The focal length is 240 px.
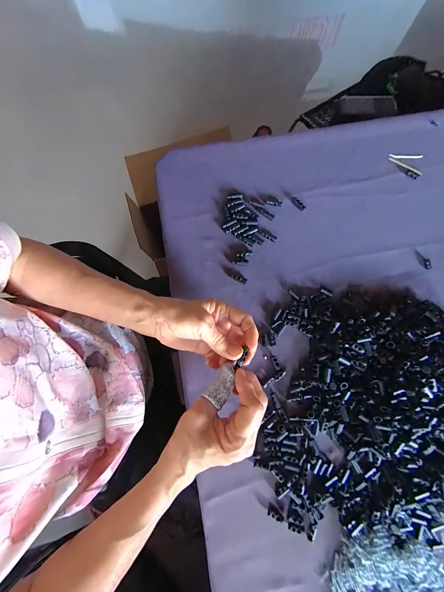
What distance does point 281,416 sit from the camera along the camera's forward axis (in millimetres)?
311

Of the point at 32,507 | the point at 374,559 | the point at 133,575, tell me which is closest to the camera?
the point at 32,507

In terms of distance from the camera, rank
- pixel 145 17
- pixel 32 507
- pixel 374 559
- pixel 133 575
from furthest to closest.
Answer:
pixel 145 17, pixel 133 575, pixel 374 559, pixel 32 507

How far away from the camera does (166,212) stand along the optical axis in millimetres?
373

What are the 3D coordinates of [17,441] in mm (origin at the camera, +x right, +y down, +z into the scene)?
(-171, 121, 202)

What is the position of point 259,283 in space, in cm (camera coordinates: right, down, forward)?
(5.5, -2.0, 34.8)

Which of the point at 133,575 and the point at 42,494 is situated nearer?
the point at 42,494

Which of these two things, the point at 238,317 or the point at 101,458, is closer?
the point at 238,317

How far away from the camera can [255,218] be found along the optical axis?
14.25 inches

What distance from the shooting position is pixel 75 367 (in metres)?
0.28

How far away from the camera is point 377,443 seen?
0.970 ft

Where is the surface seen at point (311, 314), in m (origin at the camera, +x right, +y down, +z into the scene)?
(0.126, 0.025, 0.331)

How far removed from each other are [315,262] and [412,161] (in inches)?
9.99

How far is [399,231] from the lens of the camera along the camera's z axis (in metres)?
0.37

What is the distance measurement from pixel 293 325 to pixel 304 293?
5.1 cm

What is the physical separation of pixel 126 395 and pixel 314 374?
257mm

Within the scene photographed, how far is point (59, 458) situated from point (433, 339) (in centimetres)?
45.8

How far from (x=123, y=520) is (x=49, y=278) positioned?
266 millimetres

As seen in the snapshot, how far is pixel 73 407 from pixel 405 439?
396 millimetres

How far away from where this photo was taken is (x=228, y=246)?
14.08 inches

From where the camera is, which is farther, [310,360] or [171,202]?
[171,202]

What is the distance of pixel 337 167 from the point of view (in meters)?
0.39

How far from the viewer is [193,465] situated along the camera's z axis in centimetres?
22.3
